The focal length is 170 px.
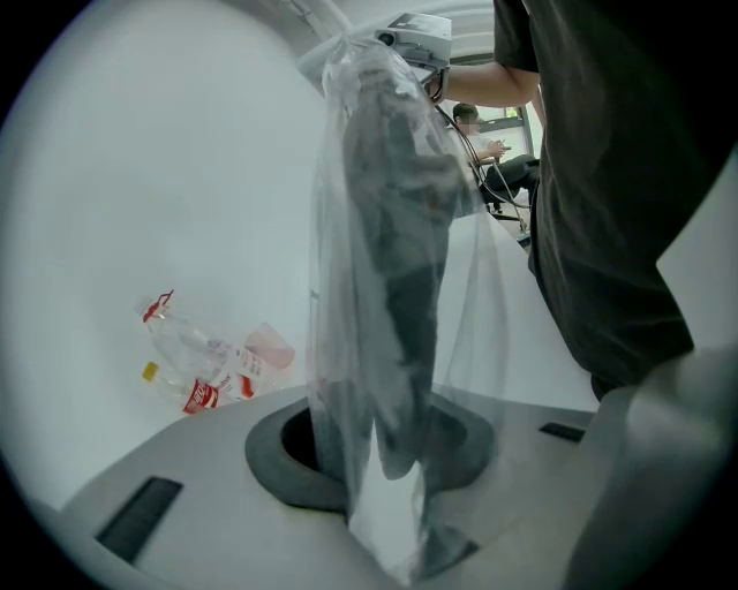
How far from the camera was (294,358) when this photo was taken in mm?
379

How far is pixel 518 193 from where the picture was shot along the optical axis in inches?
39.98

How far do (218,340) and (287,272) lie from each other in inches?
10.68

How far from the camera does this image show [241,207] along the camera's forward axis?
1.200 ft

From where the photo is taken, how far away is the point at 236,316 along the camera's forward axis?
32.3 cm

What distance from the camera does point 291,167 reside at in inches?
22.20

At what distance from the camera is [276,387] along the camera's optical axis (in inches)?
12.03

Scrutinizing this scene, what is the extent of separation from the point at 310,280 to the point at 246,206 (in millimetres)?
295

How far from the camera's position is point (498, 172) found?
0.97 meters

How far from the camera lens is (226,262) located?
0.32 meters

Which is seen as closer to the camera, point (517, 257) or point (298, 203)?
point (517, 257)

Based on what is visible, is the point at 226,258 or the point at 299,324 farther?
the point at 299,324

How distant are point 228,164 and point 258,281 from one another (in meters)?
0.34

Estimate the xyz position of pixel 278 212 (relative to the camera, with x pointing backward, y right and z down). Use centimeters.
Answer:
(-48.6, -29.2, -26.2)

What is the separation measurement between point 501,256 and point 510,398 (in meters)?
0.28

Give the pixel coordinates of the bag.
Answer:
(334, 346)

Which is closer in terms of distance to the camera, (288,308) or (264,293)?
(264,293)

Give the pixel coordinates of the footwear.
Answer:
(398, 254)

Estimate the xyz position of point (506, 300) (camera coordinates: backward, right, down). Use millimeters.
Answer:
(-251, 230, 9)
